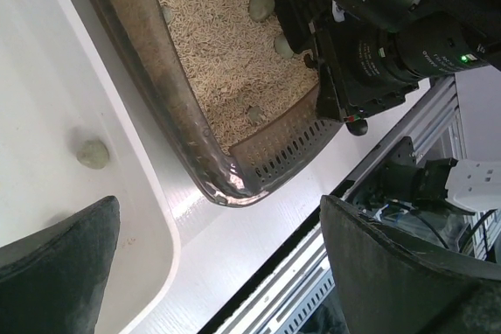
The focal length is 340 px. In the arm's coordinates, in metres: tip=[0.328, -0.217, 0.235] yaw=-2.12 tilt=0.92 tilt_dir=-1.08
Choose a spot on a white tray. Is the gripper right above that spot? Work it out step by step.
White tray: pixel (27, 93)
Going straight down, the gripper lands at: (103, 161)
Error right in the picture: about -0.056 m
Error up in the picture: about 0.062 m
Picture right, in the arm's axes = (cos(yaw), sin(yaw)) = (cos(-2.12), sin(-2.12)) = (-0.522, -0.853)
Picture up, in the arm's axes = (-sin(yaw), cos(yaw)) = (0.853, -0.522)
Move = error right * picture right + error up * picture up = -0.056 * (-0.522, -0.853) + 0.062 * (0.853, -0.522) = (0.082, 0.015) m
Target = tip + move = (0.328, -0.217) + (0.082, 0.015) = (0.410, -0.202) m
Length of the move = sqrt(0.082^2 + 0.015^2) = 0.083 m
Lined up (within 0.02 m)? 0.083 >= 0.02, so no
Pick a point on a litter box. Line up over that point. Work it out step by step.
Litter box: pixel (237, 176)
Going straight down, the gripper lands at: (103, 161)
Error right in the picture: about 0.113 m
Error up in the picture: about -0.018 m
Picture right, in the arm's axes = (cos(yaw), sin(yaw)) = (cos(-2.12), sin(-2.12)) = (-0.522, -0.853)
Picture up, in the arm's axes = (-sin(yaw), cos(yaw)) = (0.853, -0.522)
Move = error right * picture right + error up * picture up = 0.113 * (-0.522, -0.853) + (-0.018) * (0.853, -0.522) = (-0.074, -0.087) m
Target = tip + move = (0.328, -0.217) + (-0.074, -0.087) = (0.254, -0.304) m
Length of the move = sqrt((-0.074)^2 + (-0.087)^2) = 0.114 m
Lined up before the move (within 0.02 m)? 0.114 >= 0.02, so no
